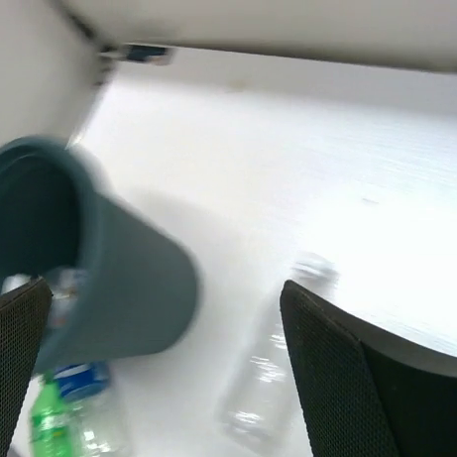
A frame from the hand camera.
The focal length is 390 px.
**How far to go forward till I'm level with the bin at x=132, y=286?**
about 4.4 in

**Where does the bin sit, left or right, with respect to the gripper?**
left

